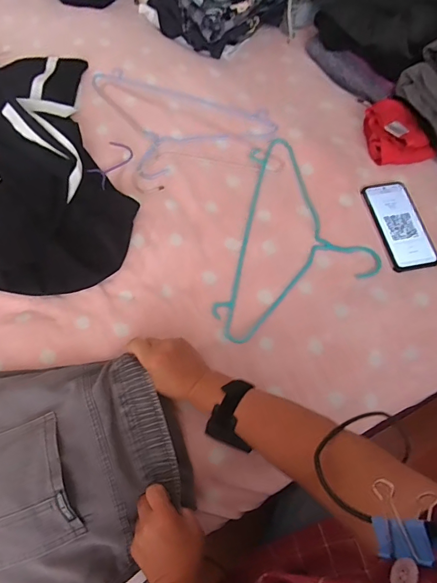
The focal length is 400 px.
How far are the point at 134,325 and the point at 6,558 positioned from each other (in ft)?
1.148

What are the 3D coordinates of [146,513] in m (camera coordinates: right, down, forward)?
(-0.086, 0.266, 0.438)

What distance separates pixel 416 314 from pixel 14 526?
643mm

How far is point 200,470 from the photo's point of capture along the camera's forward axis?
1.754 ft

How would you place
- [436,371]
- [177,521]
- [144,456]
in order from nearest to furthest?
[177,521] < [144,456] < [436,371]

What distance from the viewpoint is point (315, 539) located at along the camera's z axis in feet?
1.652

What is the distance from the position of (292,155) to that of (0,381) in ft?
2.058

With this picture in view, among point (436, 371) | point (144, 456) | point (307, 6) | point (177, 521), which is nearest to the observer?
point (177, 521)

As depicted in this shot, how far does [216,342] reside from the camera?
0.609 meters

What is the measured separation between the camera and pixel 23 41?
0.923 meters

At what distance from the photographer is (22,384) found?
1.672 feet

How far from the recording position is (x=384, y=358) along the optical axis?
646 mm

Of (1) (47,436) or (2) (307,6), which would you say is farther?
(2) (307,6)

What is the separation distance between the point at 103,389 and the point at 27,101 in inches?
23.05

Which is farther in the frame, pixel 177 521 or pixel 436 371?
pixel 436 371

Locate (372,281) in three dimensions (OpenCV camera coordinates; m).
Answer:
(0.239, -0.006, 0.682)

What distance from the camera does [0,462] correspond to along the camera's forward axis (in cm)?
44.6

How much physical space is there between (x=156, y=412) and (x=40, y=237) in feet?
1.136

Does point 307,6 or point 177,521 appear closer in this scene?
point 177,521

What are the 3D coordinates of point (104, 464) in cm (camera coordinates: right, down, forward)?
(-14.3, 21.8, 46.3)

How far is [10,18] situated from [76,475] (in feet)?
3.331

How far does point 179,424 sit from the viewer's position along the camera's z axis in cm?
54.2

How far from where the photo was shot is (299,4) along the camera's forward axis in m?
0.955
